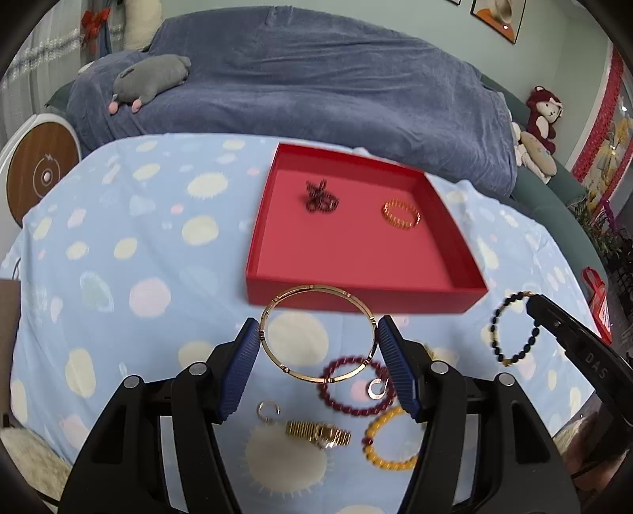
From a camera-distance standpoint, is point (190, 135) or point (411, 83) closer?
point (190, 135)

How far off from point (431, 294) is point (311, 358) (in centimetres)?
11.9

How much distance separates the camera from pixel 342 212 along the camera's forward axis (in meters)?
0.320

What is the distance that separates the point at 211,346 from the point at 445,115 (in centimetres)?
139.4

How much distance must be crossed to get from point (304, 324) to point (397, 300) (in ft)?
0.277

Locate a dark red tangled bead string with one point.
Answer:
(321, 197)

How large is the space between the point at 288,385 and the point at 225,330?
0.229 feet

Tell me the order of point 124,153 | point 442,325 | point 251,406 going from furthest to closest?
point 124,153 → point 442,325 → point 251,406

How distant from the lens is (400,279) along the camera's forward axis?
262 millimetres

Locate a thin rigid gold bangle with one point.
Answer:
(317, 338)

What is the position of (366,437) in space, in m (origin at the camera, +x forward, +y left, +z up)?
(0.150, -0.039, -0.141)

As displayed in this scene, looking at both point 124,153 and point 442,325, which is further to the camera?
point 124,153

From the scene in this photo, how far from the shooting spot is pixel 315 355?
0.192m

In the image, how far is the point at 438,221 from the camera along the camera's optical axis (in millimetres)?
311

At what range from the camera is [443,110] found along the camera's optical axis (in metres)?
1.003

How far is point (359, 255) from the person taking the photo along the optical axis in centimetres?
27.5

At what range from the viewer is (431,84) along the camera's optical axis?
97.6cm

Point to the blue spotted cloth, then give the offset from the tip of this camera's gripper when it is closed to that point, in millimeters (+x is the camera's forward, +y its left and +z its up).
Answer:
(138, 244), offset (94, 204, 49)

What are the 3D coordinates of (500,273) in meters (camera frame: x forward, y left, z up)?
(0.309, -0.295, -0.026)

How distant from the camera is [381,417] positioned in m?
0.160

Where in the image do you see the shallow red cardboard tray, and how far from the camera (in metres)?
(356, 254), 0.275 metres

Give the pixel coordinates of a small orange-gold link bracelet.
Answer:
[400,213]
